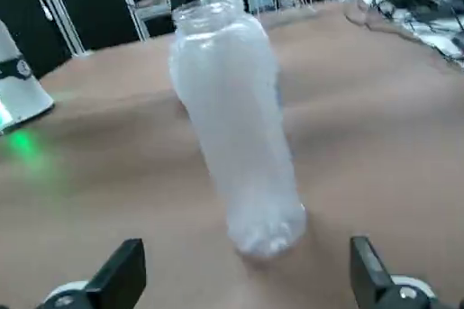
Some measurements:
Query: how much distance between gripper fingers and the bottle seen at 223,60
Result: 14.3 centimetres
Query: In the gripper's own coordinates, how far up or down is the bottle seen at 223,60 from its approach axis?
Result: up: 8.4 centimetres
